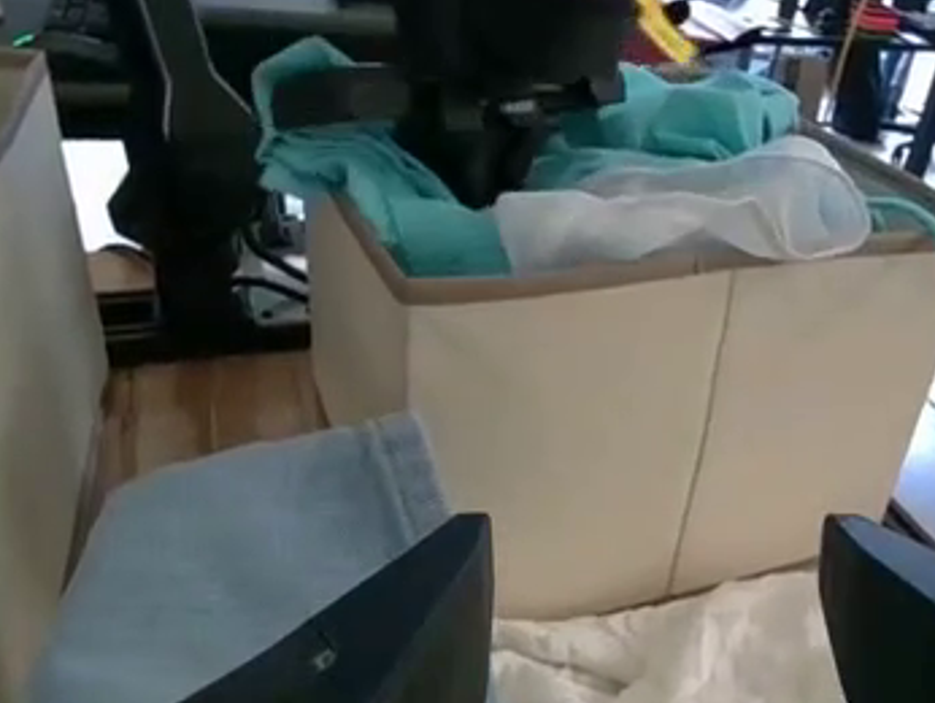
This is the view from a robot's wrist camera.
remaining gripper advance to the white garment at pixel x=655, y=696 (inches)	8
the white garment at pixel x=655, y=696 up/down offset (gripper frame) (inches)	down: 8
